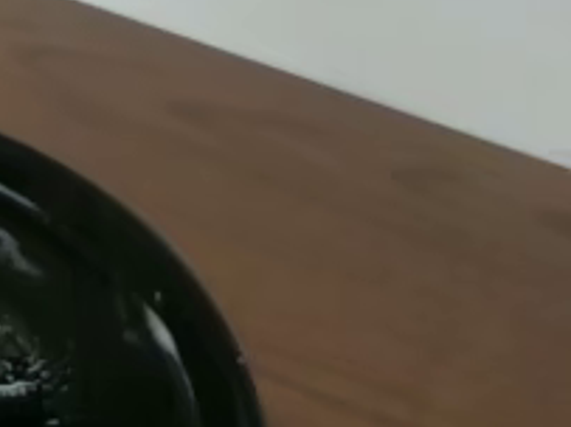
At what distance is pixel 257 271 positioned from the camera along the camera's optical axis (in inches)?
16.92

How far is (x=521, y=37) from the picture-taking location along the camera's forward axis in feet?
1.942

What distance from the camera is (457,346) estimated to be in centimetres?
43.1

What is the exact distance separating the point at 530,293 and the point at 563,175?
0.520ft

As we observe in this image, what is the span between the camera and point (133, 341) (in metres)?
0.355

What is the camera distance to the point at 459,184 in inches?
22.38

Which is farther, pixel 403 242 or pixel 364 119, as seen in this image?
pixel 364 119

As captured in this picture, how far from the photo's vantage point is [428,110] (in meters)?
0.628

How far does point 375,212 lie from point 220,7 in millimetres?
195

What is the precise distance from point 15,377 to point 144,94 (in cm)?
25.4

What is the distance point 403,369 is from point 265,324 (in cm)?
6.1

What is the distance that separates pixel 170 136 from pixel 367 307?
152 mm

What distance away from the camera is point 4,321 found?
343mm

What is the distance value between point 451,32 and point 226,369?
1.092 ft

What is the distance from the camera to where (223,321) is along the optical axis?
36.1 cm

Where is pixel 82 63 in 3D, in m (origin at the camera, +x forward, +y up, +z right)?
(0.551, 0.093, -0.126)

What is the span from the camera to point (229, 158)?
50.7 cm

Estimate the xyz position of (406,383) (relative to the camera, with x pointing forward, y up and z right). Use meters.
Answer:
(0.397, -0.070, 0.048)

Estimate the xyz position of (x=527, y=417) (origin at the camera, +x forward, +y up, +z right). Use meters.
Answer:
(0.405, -0.084, 0.099)
